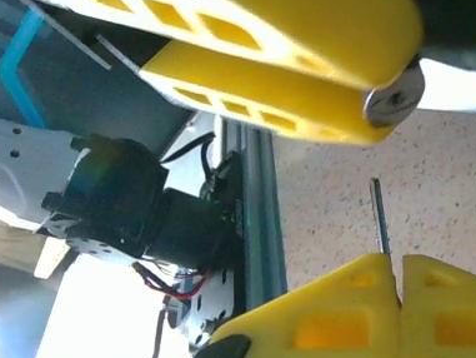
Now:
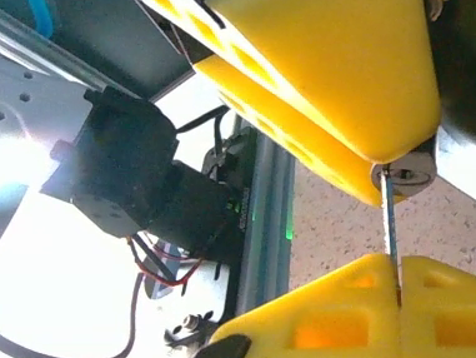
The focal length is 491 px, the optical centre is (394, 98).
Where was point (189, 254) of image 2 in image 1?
[197, 269]
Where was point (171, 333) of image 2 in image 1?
[194, 343]
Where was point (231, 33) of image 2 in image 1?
moved
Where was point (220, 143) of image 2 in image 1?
[209, 171]
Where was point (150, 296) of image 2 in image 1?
[173, 325]
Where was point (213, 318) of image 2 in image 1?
[226, 316]
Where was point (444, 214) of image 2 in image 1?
[397, 147]
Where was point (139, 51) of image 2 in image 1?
[128, 126]
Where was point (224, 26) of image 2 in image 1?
moved
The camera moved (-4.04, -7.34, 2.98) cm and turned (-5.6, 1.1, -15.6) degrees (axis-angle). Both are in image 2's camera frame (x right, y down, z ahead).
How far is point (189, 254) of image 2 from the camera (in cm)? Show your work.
Same point in image 1: (197, 269)
Lens distortion: small
With the camera's turn undone = (197, 269) rotated by (5.6, -1.1, 15.6) degrees = (159, 160)
Shift in y = 160 - 254 = -94 px
Pixels from centre = 160 - 98 = 62 px
Depth = (focal length * move down - pixels from centre * move ahead) / shift = (491 * (-7.34) - 62 * 2.98) / (-94) = (-3603.94 - 184.76) / (-94) = -3788.7 / (-94) = 40.3 cm
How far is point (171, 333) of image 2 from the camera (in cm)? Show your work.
Same point in image 1: (194, 343)
Lens distortion: small
With the camera's turn undone = (194, 343) rotated by (5.6, -1.1, 15.6) degrees = (140, 227)
Shift in y = 227 - 333 = -106 px
Pixels from centre = 227 - 98 = 129 px
Depth = (focal length * move down - pixels from centre * move ahead) / shift = (491 * (-7.34) - 129 * 2.98) / (-106) = (-3603.94 - 384.42) / (-106) = -3988.36 / (-106) = 37.6 cm
